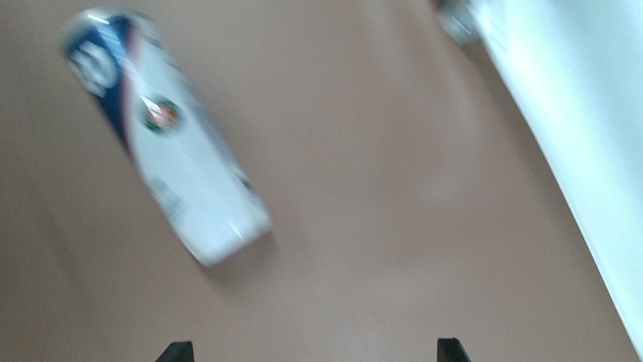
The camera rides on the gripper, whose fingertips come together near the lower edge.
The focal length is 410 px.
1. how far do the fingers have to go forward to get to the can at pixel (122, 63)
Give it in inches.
~6.5 in.
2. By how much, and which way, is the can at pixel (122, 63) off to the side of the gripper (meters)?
Left by 0.156 m.
